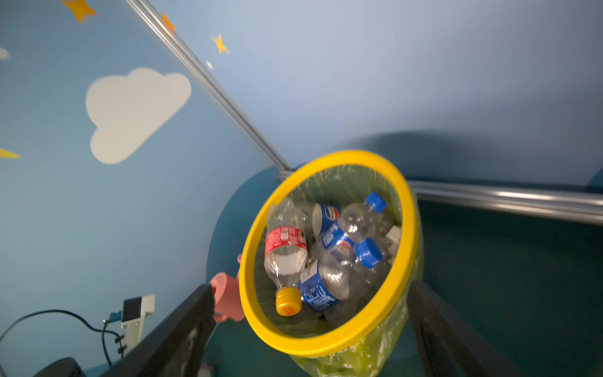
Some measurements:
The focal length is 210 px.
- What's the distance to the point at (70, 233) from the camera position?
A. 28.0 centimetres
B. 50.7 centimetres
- B
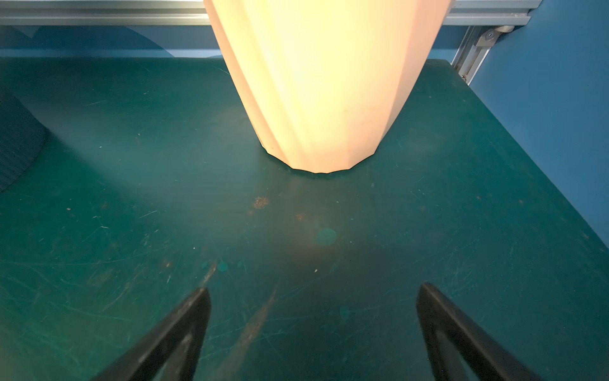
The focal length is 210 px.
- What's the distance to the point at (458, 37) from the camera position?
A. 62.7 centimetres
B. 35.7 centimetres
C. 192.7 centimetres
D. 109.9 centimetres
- B
